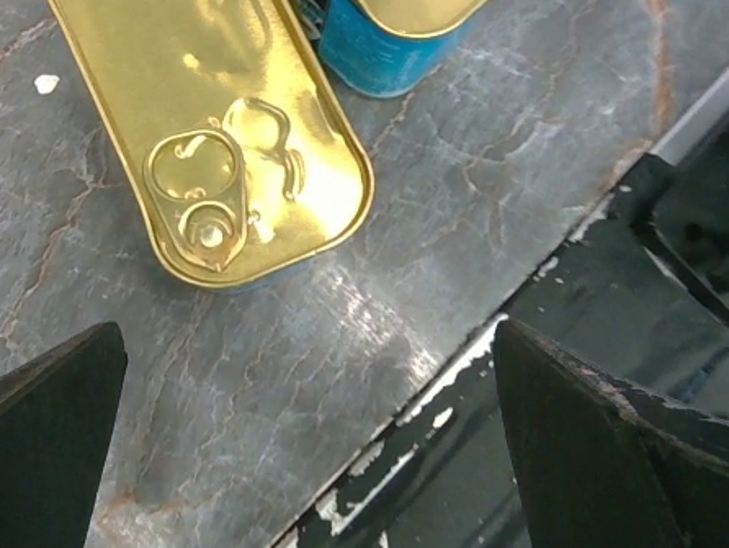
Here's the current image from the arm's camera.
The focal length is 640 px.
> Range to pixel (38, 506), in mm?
102 mm, roughly.
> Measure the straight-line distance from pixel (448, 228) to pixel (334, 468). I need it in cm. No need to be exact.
It comes to 8 cm.
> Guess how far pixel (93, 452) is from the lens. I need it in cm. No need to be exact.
13 cm.
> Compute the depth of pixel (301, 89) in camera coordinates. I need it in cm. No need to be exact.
Maybe 15 cm.
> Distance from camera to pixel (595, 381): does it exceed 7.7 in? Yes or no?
no
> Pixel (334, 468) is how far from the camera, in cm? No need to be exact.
I'd estimate 19 cm.
